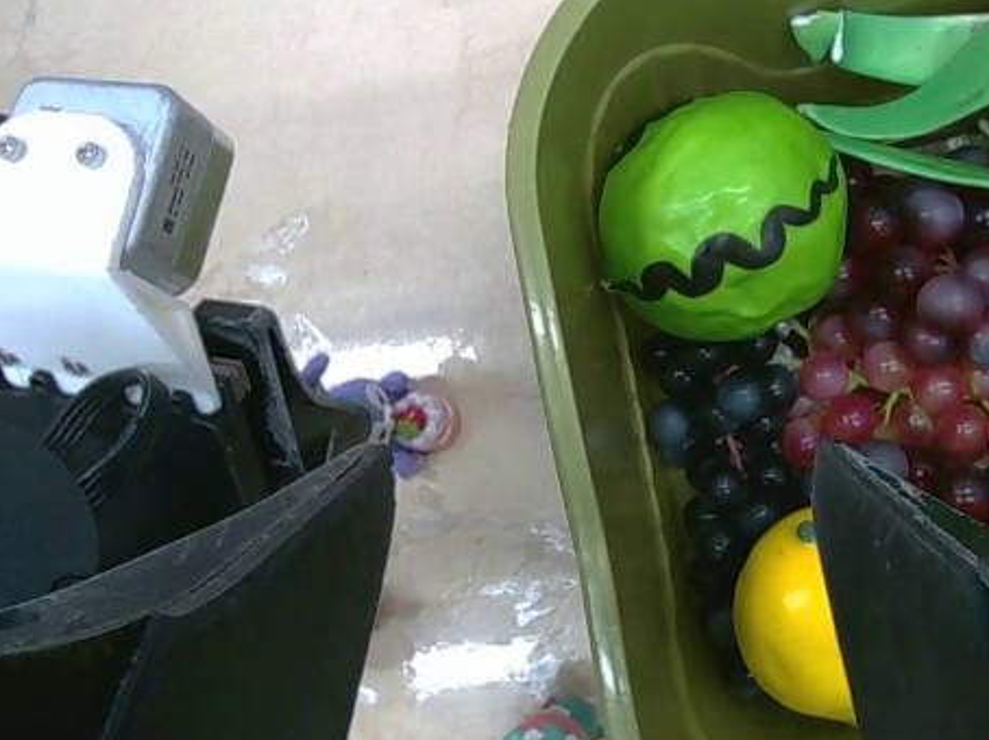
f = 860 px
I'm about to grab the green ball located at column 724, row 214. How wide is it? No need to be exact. 3 in
